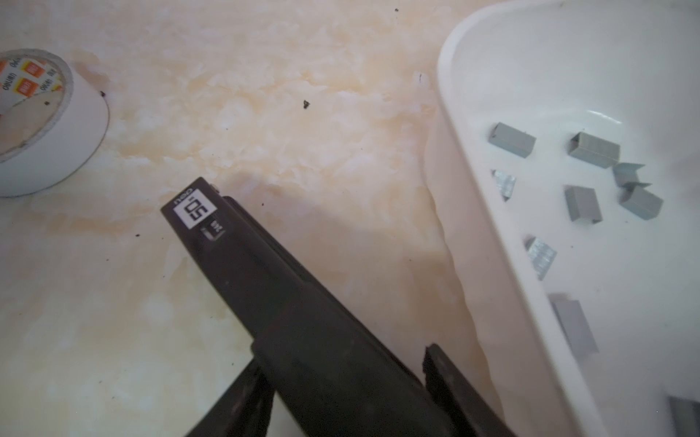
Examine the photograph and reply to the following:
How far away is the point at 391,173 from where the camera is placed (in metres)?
0.16

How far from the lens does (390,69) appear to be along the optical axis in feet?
0.62

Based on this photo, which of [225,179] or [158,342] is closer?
[158,342]

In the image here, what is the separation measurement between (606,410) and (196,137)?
26.3 centimetres

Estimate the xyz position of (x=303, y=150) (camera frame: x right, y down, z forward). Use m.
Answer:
(-0.029, -0.042, 0.162)

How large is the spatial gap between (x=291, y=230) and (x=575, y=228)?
164 mm

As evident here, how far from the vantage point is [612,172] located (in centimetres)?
15.1

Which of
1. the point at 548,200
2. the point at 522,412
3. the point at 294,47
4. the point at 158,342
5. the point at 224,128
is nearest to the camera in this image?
the point at 522,412

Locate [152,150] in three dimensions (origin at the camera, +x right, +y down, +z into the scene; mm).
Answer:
(-130, -42, 163)

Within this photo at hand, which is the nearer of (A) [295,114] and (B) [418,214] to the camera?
(B) [418,214]

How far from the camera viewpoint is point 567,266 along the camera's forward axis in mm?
133

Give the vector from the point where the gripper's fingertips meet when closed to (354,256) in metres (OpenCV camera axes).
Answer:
(0.005, -0.031, 0.044)

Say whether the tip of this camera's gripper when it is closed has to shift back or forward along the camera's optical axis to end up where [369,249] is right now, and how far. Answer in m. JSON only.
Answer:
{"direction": "forward", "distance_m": 0.045}

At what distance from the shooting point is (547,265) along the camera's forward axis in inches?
5.05

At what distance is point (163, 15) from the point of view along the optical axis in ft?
0.69

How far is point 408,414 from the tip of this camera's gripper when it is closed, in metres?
0.04

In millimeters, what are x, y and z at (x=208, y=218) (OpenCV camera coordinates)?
(-59, 0, 103)

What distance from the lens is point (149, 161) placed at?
0.16 m

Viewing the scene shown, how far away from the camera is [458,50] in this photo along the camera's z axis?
104 millimetres

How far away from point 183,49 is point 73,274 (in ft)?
0.55

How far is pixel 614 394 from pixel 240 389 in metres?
0.16

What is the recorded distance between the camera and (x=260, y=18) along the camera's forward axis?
20.9cm

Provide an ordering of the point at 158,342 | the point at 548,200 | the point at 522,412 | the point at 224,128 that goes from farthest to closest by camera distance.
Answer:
the point at 224,128 > the point at 548,200 > the point at 158,342 > the point at 522,412

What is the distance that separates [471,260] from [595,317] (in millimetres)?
80

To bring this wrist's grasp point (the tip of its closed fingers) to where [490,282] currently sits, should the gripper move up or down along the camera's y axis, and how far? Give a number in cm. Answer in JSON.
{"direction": "up", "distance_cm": 2.8}

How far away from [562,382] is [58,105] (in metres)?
0.26

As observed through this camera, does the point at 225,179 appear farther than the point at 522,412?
Yes
